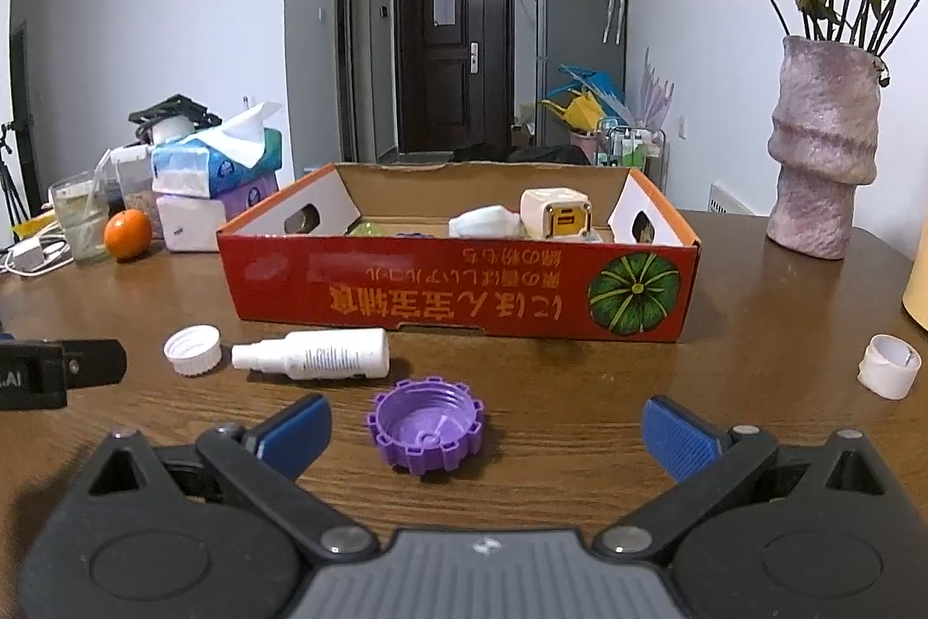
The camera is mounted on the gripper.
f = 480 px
distance camera the red cardboard box at (461, 284)
Say it as you would aloud. Answer: two hundred ninety-five millimetres
The white spray bottle at (316, 353) and the purple cap at (425, 425): distance? Say it as you would aloud. Answer: seventy-six millimetres
How far is it from the small white cap at (889, 366) over to the red cardboard box at (461, 284)? Say it as you would aloud. Answer: two hundred ninety millimetres
Does a 60 millimetres opening suffice to grasp the white spray bottle at (316, 353) across its width? Answer: yes
